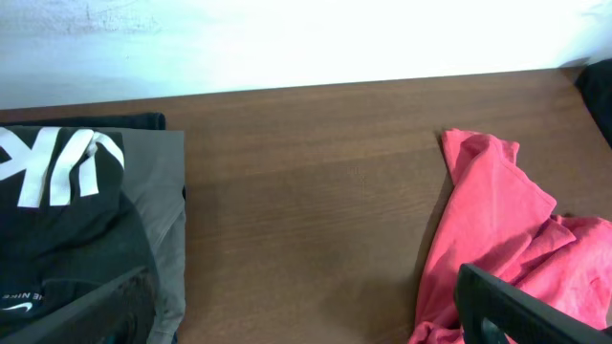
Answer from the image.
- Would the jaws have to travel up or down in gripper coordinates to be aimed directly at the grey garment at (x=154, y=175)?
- Down.
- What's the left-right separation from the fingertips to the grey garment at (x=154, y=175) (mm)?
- Left by 164 millimetres.
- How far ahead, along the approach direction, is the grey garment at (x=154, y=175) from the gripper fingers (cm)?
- About 22.6 centimetres.
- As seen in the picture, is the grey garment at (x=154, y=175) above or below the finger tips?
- Above.
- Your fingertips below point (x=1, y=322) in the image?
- No.
